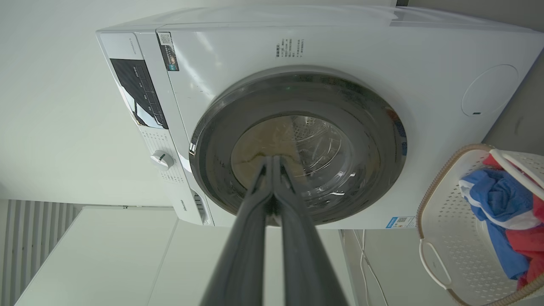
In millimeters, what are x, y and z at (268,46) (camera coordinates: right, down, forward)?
(-2, -178, 355)

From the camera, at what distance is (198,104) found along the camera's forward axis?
1.395 feet

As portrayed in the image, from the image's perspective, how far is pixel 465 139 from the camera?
0.47 m

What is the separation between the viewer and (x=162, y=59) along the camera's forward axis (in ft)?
1.23

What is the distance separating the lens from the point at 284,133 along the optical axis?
503mm

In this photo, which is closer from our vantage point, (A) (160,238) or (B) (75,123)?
(B) (75,123)

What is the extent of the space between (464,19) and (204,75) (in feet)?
1.84

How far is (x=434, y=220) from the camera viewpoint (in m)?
0.52

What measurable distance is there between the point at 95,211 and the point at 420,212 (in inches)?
73.17

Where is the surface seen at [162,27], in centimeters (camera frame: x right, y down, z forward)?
(-18.0, -20.8, 35.0)

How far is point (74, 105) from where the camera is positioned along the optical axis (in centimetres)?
101.0

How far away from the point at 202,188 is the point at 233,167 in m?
0.09

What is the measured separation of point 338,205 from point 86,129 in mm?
1299

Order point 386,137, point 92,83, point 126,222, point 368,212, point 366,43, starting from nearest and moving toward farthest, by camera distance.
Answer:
point 366,43 < point 386,137 < point 368,212 < point 92,83 < point 126,222

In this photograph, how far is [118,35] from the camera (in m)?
0.36

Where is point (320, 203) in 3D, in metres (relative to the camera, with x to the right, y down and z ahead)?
(0.147, 0.152, 0.608)

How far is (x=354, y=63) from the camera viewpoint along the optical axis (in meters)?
0.37

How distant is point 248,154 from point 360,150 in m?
0.26

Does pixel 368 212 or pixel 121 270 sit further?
pixel 121 270

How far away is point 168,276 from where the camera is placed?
109.2cm

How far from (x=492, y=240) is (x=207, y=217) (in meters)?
0.71

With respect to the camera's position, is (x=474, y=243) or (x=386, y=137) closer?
(x=386, y=137)

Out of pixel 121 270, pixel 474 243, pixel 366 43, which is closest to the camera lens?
pixel 366 43
